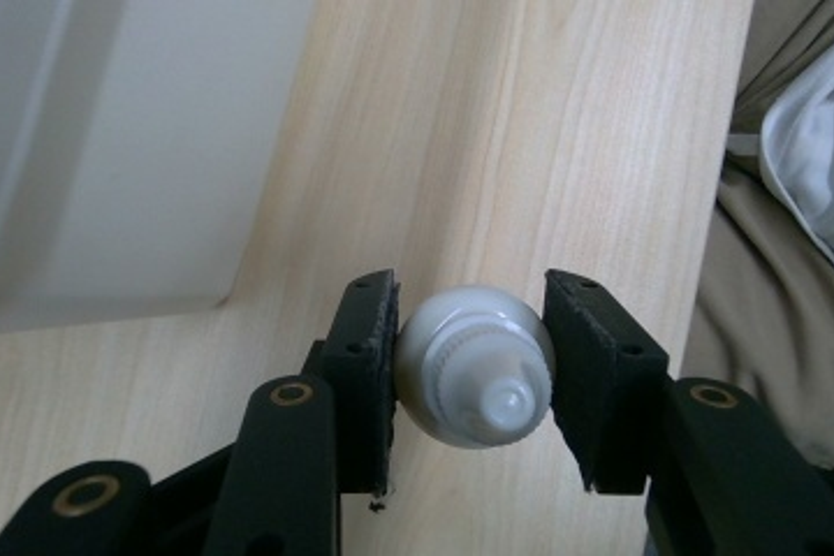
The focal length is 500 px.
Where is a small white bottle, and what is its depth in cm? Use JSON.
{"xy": [476, 360], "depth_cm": 8.2}
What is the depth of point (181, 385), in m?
0.179
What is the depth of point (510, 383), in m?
0.078
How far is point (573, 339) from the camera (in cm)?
8.9
